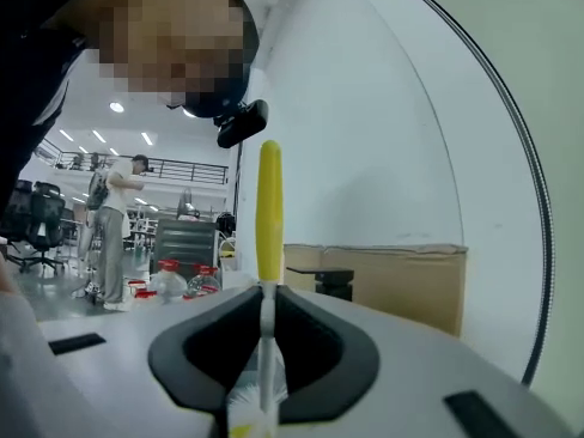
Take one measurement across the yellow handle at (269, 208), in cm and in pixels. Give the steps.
Physical span ≈ 8.9 cm
Opposite edges: (269, 140), (269, 280)
Span in pixels = 280 - 140 = 140 px
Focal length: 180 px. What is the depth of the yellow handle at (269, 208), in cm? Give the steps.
Distance from the camera = focal length × physical span / span in pixels = 180 × 8.9 / 140 = 11.4 cm
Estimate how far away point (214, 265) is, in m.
1.315
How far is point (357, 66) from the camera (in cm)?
39.6
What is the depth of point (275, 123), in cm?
109.7
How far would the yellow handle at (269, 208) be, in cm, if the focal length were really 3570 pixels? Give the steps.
Distance from the camera = focal length × physical span / span in pixels = 3570 × 8.9 / 140 = 226.9 cm
